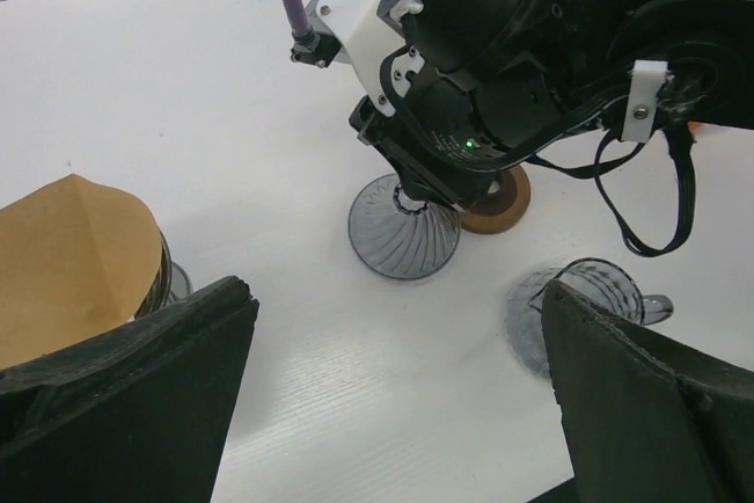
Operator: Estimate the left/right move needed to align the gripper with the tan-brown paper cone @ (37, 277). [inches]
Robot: 7.6 in to the left
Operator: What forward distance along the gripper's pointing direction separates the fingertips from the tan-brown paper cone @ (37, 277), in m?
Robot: about 0.063 m
